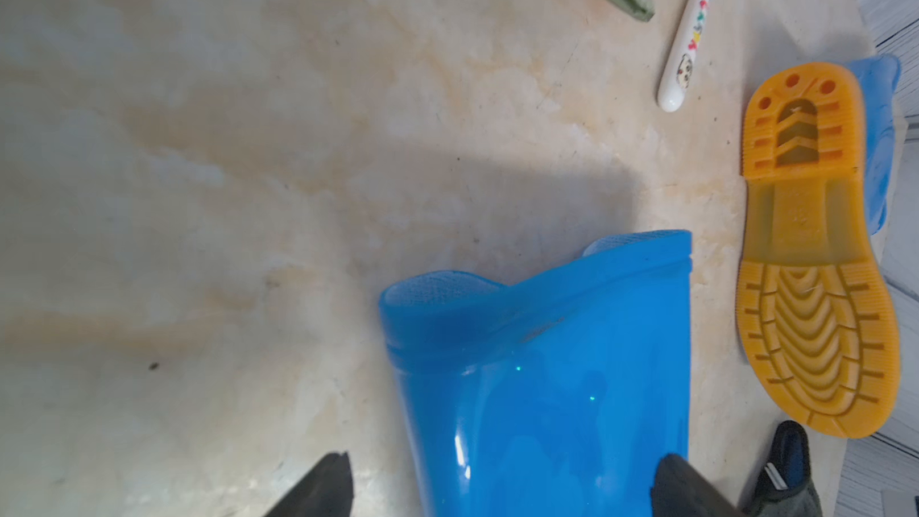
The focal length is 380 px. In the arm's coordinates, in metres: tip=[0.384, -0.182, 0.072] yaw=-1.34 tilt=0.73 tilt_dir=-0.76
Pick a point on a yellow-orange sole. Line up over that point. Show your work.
Yellow-orange sole: pixel (817, 327)
Going straight down, the gripper lands at: (398, 379)
Error right in the picture ≈ 0.263 m
Error up in the picture ≈ -0.016 m (measured parallel to the ground, though from here the point appears above the landing spot)
Picture right, in the arm's axes = (cos(yaw), sin(yaw)) = (cos(-1.34), sin(-1.34)) = (0.229, -0.973)
Picture up, in the arm's axes = (-sin(yaw), cos(yaw)) = (0.973, 0.229)
Move = error right × picture right + error up × picture up = 0.263 × (0.229, -0.973) + (-0.016) × (0.973, 0.229) = (0.045, -0.260) m
New position = tip + move = (0.384, -0.182) + (0.045, -0.260) = (0.429, -0.442) m
Distance to move = √(0.045² + (-0.260)²) = 0.264 m
Already lined up (within 0.02 m)? 0.264 ≥ 0.02, so no
